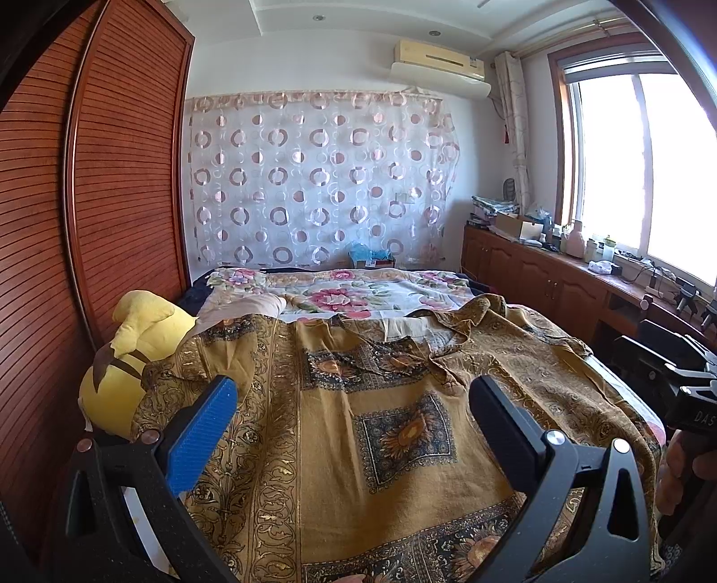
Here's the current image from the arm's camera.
- the depth at the yellow plush toy at (x=125, y=367)? Answer in m.
- 0.39 meters
- Along the viewing direction, how far away is the spot at (x=414, y=262)? Answer in m.
- 2.21 meters
- Not the pixel distance, the real one: how far is the yellow plush toy at (x=125, y=367) from the spot at (x=371, y=213)? Answer in m.
- 1.93 meters
- Depth reading at the spot at (x=229, y=191)? Answer in m.
- 1.83 meters
